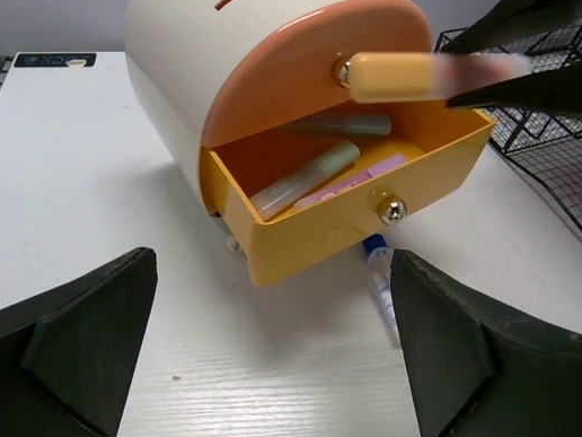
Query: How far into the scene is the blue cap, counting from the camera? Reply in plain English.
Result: In this image, the depth of the blue cap is roughly 17.9 inches.
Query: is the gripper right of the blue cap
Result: No
